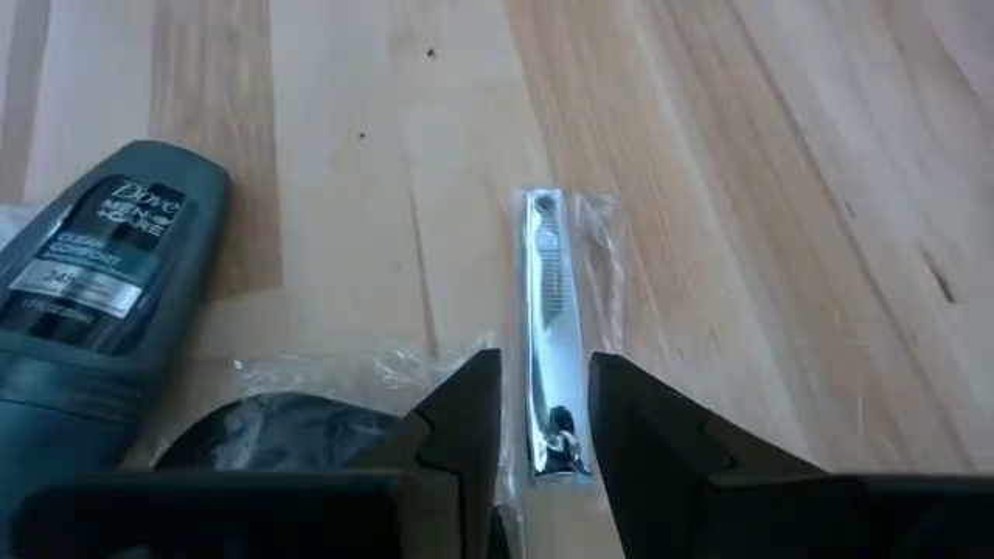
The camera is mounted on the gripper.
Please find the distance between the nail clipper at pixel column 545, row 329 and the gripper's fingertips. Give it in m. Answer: ~0.025 m
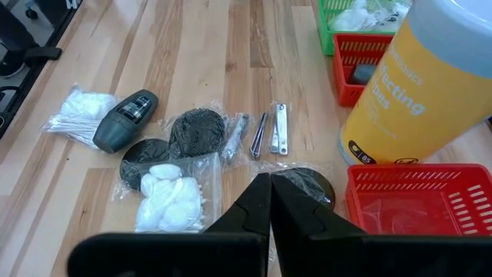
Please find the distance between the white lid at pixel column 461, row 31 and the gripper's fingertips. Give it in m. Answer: ~0.163 m
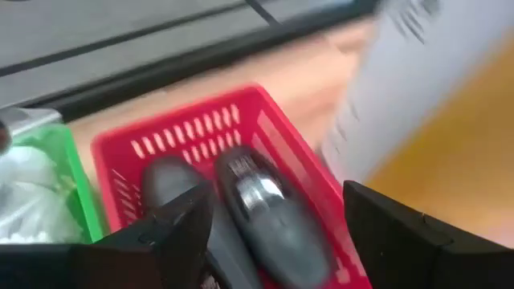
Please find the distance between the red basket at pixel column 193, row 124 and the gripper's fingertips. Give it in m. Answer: ~0.093 m
